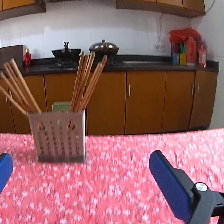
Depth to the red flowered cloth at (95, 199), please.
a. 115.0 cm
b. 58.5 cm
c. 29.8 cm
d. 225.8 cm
c

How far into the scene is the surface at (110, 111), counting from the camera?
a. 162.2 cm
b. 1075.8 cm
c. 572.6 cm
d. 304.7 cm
a

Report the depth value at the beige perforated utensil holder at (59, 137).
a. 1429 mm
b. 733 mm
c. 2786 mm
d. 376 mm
d

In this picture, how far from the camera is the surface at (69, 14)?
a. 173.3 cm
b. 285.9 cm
a

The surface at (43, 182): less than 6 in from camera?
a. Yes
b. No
b

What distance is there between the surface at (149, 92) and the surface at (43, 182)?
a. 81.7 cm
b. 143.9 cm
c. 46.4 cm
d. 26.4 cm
b

